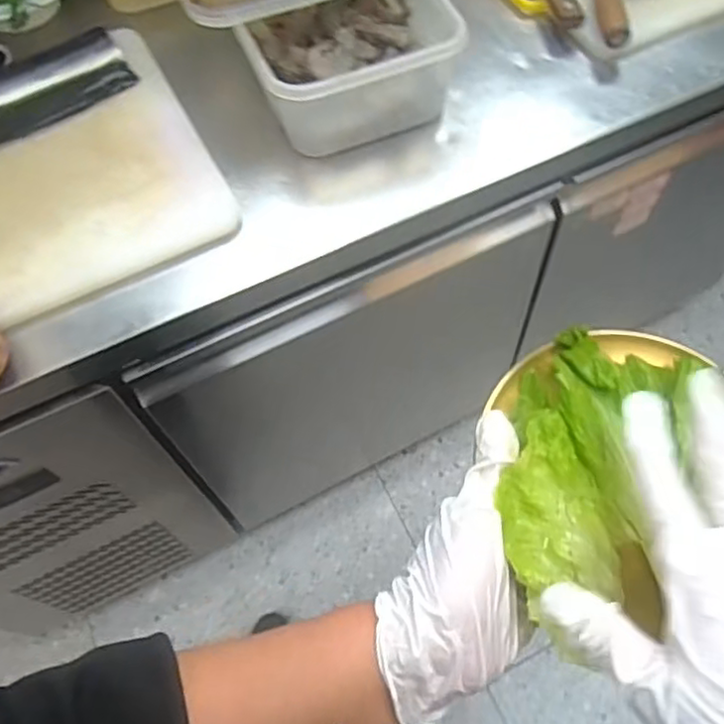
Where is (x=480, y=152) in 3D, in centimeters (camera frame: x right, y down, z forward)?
(13.2, -23.2, 73.8)

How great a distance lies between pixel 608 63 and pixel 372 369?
72.0cm

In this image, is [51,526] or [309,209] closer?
[309,209]

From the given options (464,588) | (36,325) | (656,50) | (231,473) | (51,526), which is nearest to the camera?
(464,588)

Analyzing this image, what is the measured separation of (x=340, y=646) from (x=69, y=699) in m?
0.11

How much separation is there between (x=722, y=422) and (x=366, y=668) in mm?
198

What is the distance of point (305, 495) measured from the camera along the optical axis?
1.35 meters

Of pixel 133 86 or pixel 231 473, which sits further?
pixel 231 473

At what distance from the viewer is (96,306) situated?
66.4cm

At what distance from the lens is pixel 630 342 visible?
39.2 centimetres

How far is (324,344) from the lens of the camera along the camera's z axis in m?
1.31

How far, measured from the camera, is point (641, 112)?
748 millimetres

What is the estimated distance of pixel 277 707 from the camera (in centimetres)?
29.8

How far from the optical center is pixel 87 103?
0.75m

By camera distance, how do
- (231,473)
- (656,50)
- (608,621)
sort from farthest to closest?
(231,473)
(656,50)
(608,621)

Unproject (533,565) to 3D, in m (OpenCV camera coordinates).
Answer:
(0.083, 0.099, 0.329)

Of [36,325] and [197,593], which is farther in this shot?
[197,593]

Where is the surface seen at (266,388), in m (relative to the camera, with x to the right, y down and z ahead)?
(-0.179, 0.049, 1.293)

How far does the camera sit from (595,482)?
35.1 centimetres

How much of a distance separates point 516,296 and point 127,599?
92.1cm

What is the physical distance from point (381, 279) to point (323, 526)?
0.72 metres

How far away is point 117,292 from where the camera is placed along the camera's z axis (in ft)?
2.20

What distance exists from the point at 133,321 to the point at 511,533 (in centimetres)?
45.1
